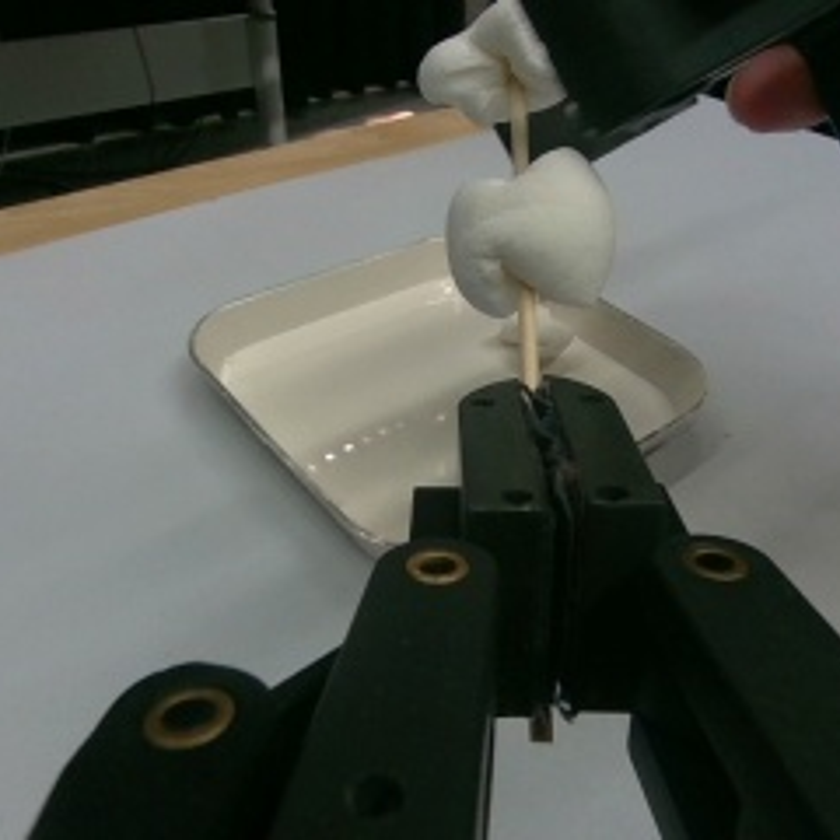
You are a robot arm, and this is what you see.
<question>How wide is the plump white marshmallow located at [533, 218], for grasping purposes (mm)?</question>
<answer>Approximately 36 mm.</answer>
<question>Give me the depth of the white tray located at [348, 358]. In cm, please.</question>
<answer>Its depth is about 30.2 cm.</answer>
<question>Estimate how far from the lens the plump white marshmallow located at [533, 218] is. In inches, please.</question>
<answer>Close to 6.4 in.</answer>
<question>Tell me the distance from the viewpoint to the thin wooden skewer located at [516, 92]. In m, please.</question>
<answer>The depth is 0.162 m.</answer>
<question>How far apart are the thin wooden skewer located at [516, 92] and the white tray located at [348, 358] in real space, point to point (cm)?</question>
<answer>approx 15.8 cm</answer>
